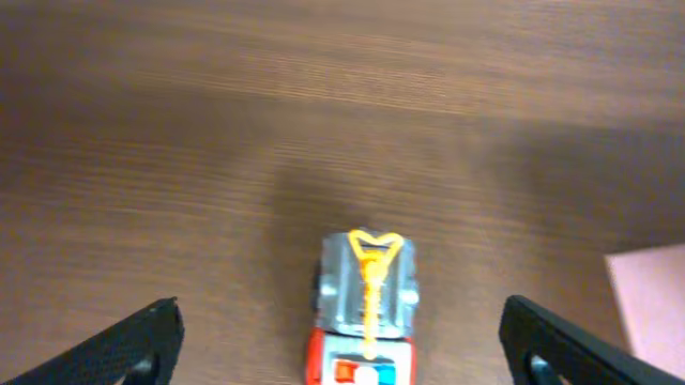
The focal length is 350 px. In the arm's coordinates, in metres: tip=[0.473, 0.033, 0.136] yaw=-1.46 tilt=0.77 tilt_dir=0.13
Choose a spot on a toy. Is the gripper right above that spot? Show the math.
Toy: pixel (365, 288)
Where the gripper would land: (343, 312)
Gap right in the picture ≈ 0.010 m
Gap up in the picture ≈ 0.012 m
Picture right, in the arm's axes = (cos(yaw), sin(yaw)) = (cos(-1.46), sin(-1.46)) = (0.111, -0.994)
Picture up, in the arm's axes = (-sin(yaw), cos(yaw)) = (0.994, 0.111)
Move = gap right × picture right + gap up × picture up = 0.010 × (0.111, -0.994) + 0.012 × (0.994, 0.111) = (0.013, -0.009) m
New position = tip + move = (0.473, 0.033) + (0.013, -0.009) = (0.486, 0.024) m
Length of the move = √(0.013² + (-0.009)²) = 0.016 m
Lined up (within 0.02 m)? 0.016 < 0.02, so yes
